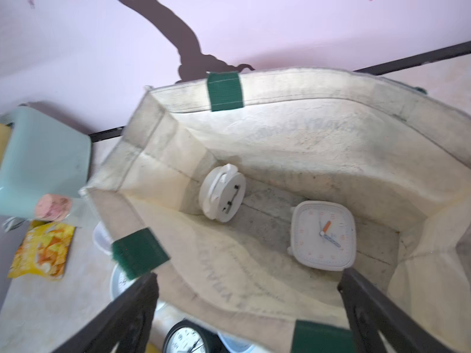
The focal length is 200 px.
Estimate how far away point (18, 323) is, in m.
0.448
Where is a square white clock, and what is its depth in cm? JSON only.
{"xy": [324, 235], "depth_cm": 29.9}
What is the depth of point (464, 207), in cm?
14.8
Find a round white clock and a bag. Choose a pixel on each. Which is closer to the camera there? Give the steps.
Round white clock: pixel (222, 193), depth: about 32.0 cm
Bag: pixel (311, 92), depth: about 19.9 cm
Compare the depths: 19.9 < 32.0
Closer: bag
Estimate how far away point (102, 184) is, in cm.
20.6
